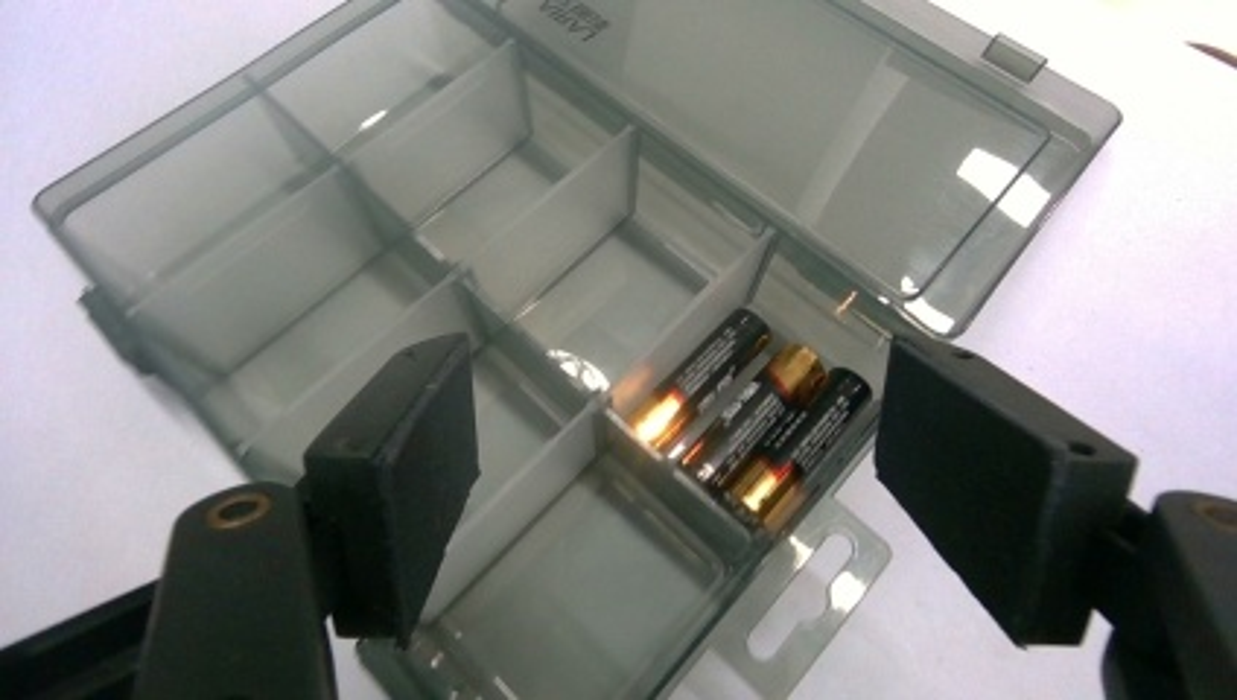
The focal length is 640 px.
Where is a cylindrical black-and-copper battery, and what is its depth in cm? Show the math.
Pixel: (780, 392)
Edges: (737, 397), (770, 430)
Size in pixels = √((770 − 737)² + (430 − 397)²) = 47 px
Actual size ≈ 1.2 cm
Depth = focal length × actual size ÷ size in pixels = 640 × 1.2 ÷ 47 = 16.3 cm
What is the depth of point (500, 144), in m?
0.212
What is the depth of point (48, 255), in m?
0.206
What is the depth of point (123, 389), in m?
0.187
